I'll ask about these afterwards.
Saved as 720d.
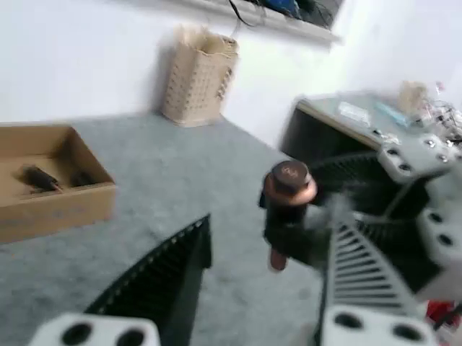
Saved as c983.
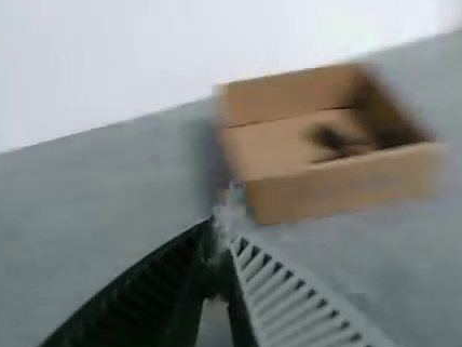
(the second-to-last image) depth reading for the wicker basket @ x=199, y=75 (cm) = 68.4
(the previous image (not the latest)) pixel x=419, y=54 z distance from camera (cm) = 176.7
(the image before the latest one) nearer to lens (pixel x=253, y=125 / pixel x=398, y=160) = pixel x=398, y=160
